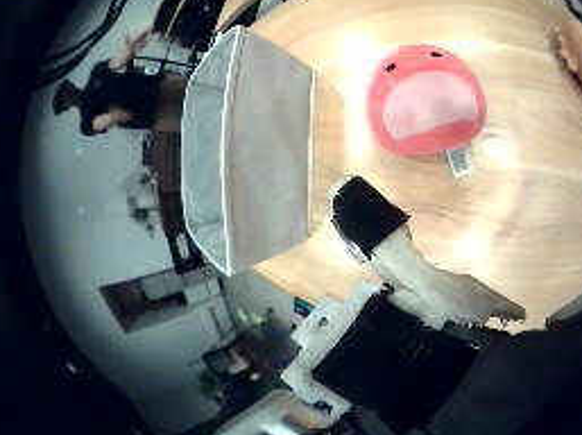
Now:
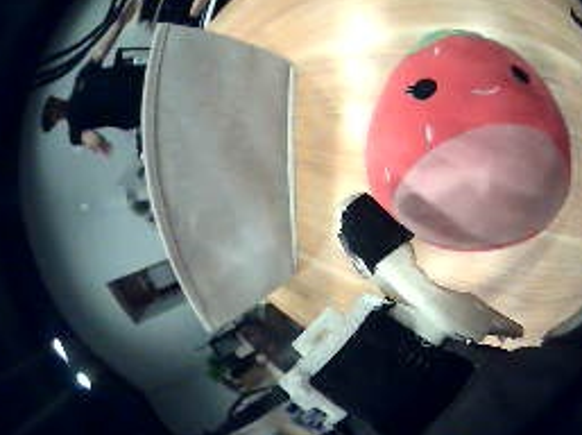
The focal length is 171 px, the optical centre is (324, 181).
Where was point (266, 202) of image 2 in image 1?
[293, 160]
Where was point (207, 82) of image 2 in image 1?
[267, 70]
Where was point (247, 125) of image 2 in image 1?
[287, 103]
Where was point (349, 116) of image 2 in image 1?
[354, 101]
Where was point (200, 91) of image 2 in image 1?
[263, 74]
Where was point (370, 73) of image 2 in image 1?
[366, 74]
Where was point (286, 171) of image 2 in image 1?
[308, 142]
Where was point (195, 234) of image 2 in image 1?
[246, 164]
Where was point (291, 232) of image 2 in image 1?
[308, 192]
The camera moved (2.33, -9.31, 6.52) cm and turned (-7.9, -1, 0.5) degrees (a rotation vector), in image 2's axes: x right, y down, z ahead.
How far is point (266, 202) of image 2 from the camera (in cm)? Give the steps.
Same point in image 1: (293, 160)
Lens distortion: small
Without the rotation = (293, 160) rotated by (7.9, 1, -0.5) degrees = (295, 136)
Shift in y = 136 - 202 = -66 px
Pixels from centre = 136 - 181 = -45 px
Depth = (focal length × move down - pixels from centre × move ahead) / shift = (171 × (-9.31) - (-45) × 6.52) / (-66) = (-1592.01 - (-293.4)) / (-66) = -1298.61 / (-66) = 19.7 cm
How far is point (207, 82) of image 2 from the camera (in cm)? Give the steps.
Same point in image 1: (267, 70)
Lens distortion: too large to triangulate
Estimated depth ≈ 11.3 cm
